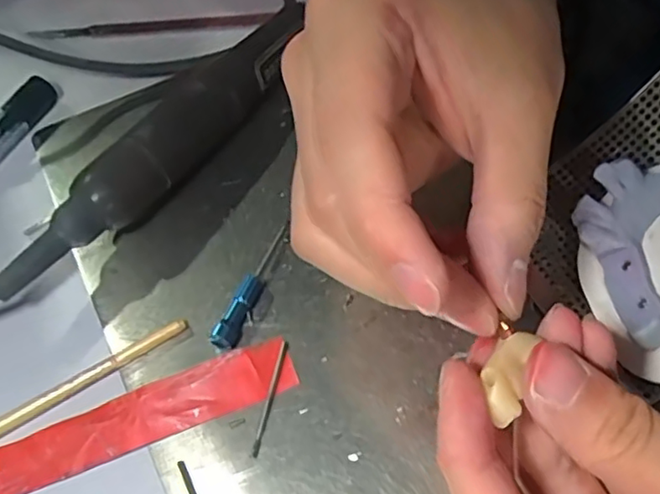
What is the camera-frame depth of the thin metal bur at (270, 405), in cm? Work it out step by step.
Edges: (286, 340), (253, 459)
Real size across the line of sight ≈ 4.4 cm
Size in the image = √((286 - 253)² + (459 - 340)²) = 123 px
Focal length ≈ 610 px
Depth = focal length · real size / size in the image = 610 · 4.4 / 123 = 21.8 cm
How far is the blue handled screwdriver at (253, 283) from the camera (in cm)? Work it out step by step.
Edges: (286, 223), (219, 351)
Real size across the line of sight ≈ 5.7 cm
Size in the image = √((286 - 219)² + (351 - 223)²) = 144 px
Depth = focal length · real size / size in the image = 610 · 5.7 / 144 = 24.1 cm
